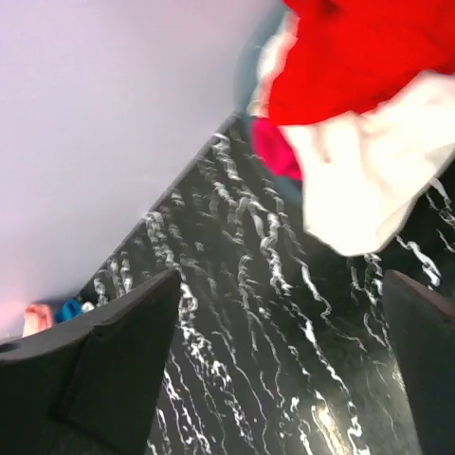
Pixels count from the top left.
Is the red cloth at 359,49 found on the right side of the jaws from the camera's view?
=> Yes
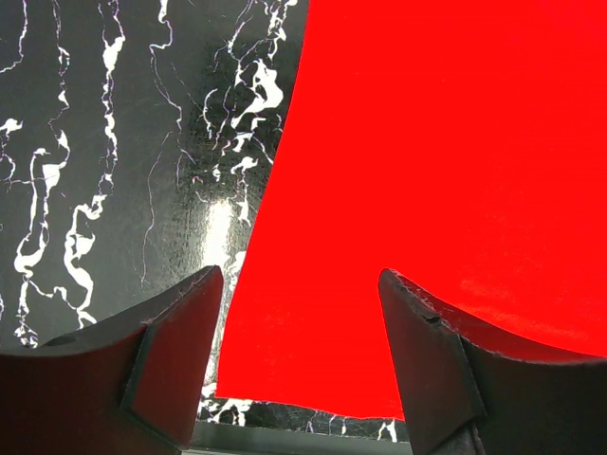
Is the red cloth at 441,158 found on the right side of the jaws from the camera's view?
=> Yes
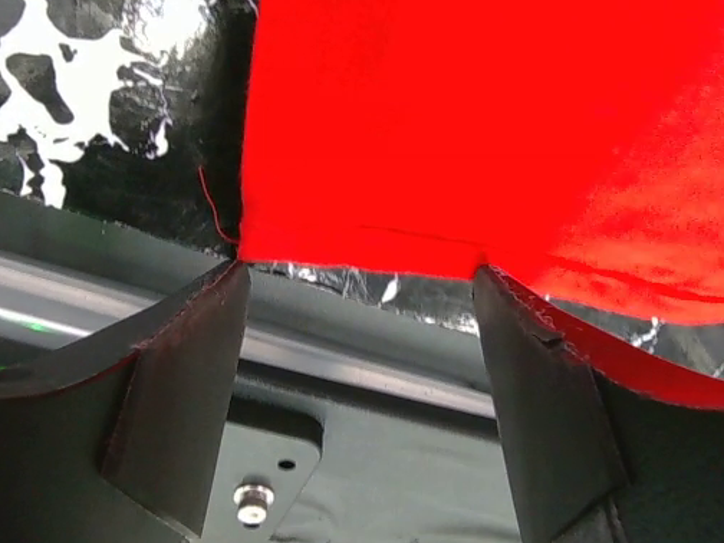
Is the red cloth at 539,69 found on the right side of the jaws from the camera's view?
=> Yes
